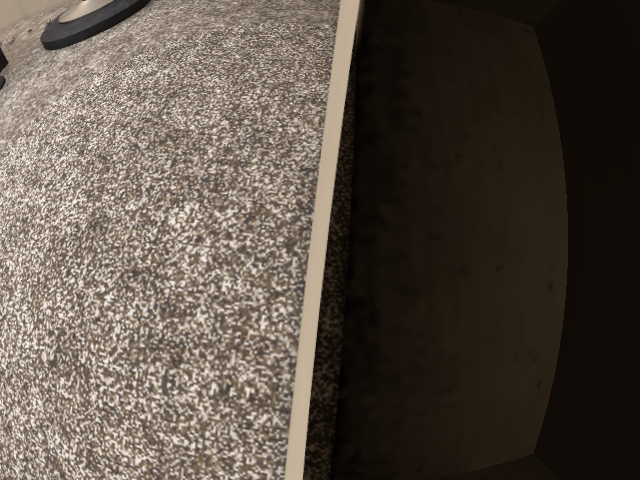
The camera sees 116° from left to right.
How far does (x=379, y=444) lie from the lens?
236 millimetres

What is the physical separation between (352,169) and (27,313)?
0.880 m

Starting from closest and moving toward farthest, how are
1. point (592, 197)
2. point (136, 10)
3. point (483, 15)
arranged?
point (592, 197), point (483, 15), point (136, 10)

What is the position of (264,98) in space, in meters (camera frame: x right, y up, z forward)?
(-0.161, 0.411, 0.845)

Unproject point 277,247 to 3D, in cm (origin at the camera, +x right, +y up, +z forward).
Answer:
(-8.7, -1.5, 64.1)

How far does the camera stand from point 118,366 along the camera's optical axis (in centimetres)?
49.8

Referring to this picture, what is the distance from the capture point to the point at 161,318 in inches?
21.74

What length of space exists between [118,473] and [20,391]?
0.313 metres

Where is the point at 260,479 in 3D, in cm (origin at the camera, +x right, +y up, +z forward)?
(-10.5, -42.2, 43.8)

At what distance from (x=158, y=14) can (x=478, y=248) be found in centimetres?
173.4

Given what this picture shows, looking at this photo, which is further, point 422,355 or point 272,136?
point 272,136

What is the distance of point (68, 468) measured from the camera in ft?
1.237

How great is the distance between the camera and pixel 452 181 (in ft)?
0.584

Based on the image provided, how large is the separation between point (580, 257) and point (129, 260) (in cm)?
71.9

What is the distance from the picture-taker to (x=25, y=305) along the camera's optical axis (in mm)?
514

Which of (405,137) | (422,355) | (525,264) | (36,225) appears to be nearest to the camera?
(525,264)

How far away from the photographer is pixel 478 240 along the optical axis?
14.1 centimetres

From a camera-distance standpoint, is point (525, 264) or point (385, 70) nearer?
point (525, 264)

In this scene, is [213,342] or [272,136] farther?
[272,136]

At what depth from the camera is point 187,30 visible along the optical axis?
1042 millimetres

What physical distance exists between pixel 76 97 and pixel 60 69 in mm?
378

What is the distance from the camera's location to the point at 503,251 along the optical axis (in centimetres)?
11.8

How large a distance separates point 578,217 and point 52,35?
2040mm
